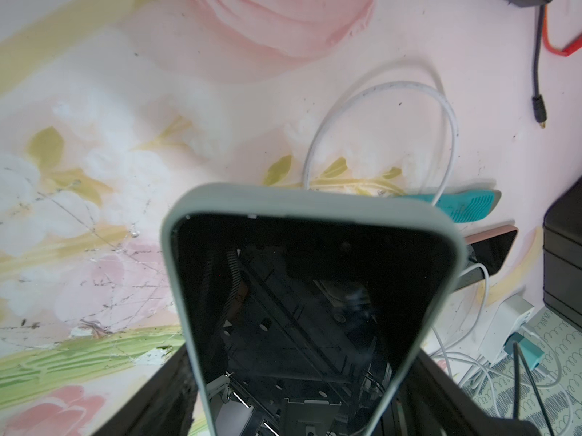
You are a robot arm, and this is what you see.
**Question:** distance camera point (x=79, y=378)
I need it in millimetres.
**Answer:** Roughly 180 millimetres

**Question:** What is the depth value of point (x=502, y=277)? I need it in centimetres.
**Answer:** Roughly 40.0 centimetres

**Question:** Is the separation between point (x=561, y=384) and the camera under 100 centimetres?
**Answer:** Yes

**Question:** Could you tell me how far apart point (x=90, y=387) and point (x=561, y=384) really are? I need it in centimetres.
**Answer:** Roughly 91.3 centimetres

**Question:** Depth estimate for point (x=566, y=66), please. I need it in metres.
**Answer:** Roughly 0.225 metres

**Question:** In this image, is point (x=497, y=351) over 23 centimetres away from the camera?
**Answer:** Yes

